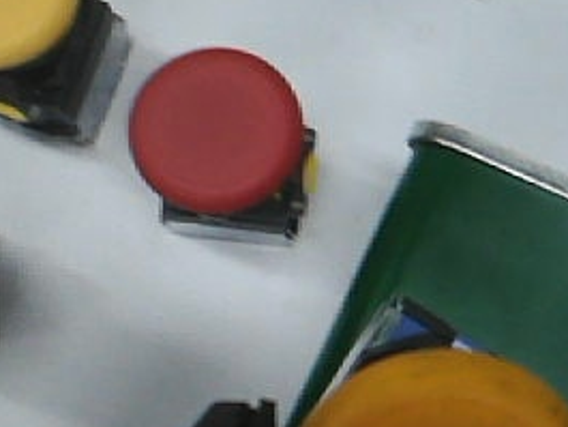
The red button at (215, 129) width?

approximately 3.8cm

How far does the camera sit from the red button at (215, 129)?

approximately 23.1cm

